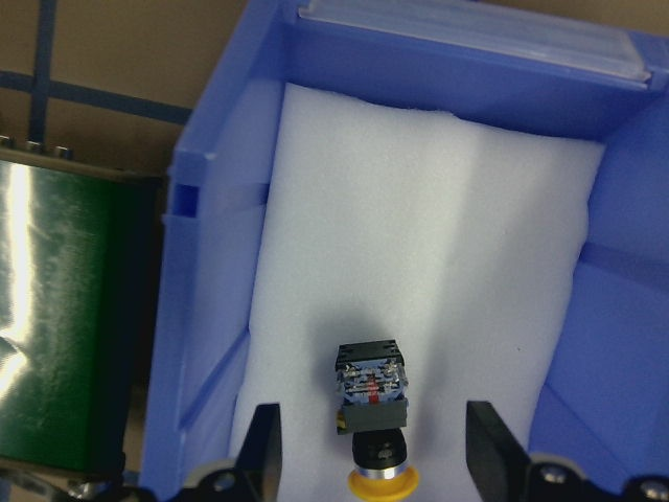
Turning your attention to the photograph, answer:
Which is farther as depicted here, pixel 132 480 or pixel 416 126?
pixel 132 480

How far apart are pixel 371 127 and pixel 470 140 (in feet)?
0.175

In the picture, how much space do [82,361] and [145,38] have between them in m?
0.183

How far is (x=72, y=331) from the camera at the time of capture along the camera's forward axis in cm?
23.3

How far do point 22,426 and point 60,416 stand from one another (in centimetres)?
2.0

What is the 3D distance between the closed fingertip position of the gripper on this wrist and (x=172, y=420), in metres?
0.070

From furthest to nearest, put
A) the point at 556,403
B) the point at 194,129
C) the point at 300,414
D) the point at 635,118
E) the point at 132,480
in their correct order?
the point at 132,480 → the point at 300,414 → the point at 556,403 → the point at 635,118 → the point at 194,129

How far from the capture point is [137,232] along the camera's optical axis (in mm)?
231

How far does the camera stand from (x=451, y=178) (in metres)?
0.262

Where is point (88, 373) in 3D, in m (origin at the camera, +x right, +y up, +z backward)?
(-0.121, -0.059, -0.236)

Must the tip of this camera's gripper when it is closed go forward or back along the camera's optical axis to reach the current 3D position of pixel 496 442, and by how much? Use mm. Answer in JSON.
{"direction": "back", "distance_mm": 35}

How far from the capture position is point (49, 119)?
0.289 meters

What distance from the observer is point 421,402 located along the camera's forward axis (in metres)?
0.284

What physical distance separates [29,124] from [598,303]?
13.19 inches

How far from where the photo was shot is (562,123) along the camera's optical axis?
0.821 ft

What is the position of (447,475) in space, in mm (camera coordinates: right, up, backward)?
(67, -133, -290)

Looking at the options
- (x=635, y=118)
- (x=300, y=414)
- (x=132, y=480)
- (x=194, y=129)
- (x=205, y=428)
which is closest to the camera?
(x=194, y=129)

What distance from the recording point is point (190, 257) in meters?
0.160

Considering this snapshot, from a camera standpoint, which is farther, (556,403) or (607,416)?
(556,403)

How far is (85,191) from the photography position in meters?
0.222

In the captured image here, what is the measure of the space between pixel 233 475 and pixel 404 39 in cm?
18.7

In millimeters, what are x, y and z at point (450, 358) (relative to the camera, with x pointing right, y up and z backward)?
(66, -61, -279)

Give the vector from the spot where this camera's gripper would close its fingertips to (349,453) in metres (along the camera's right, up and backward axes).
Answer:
(-0.004, -0.062, -0.129)

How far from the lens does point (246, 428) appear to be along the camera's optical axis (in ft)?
0.941

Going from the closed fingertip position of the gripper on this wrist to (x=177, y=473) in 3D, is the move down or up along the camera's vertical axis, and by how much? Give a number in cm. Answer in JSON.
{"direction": "down", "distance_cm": 2.1}

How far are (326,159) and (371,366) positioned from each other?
11.2 cm

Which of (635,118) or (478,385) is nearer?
(635,118)
